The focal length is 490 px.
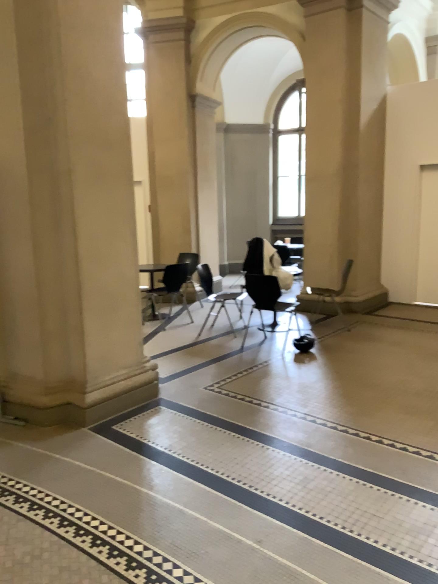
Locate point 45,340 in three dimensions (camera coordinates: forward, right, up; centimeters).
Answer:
(356, -127, -36)

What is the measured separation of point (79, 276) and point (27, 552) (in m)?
1.80

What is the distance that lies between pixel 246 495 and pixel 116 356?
1.59 meters

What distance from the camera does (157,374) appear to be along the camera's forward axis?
4.50m

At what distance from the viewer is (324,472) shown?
2.79m

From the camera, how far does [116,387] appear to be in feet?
12.1

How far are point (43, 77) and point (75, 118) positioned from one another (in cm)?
33

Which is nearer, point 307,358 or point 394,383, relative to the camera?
point 394,383

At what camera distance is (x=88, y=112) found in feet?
11.0

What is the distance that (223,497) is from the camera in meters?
2.59

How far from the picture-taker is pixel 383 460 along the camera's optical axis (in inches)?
114

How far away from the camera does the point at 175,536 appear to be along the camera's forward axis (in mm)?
2295

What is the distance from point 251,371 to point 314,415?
1.04 meters

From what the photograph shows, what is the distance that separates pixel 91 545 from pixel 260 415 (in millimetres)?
1622

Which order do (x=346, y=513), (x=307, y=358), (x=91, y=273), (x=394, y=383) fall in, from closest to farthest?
(x=346, y=513), (x=91, y=273), (x=394, y=383), (x=307, y=358)

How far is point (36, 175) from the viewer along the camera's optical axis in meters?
3.36

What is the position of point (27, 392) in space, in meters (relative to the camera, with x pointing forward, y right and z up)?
(3.57, -1.40, -0.74)

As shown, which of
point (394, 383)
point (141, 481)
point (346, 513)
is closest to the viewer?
point (346, 513)

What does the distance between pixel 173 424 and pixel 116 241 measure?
1.40 m

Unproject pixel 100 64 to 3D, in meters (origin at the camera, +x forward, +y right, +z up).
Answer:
(3.38, -0.82, 1.56)

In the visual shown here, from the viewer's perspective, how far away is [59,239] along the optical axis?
345cm

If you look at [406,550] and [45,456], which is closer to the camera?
[406,550]

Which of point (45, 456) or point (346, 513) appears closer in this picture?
point (346, 513)
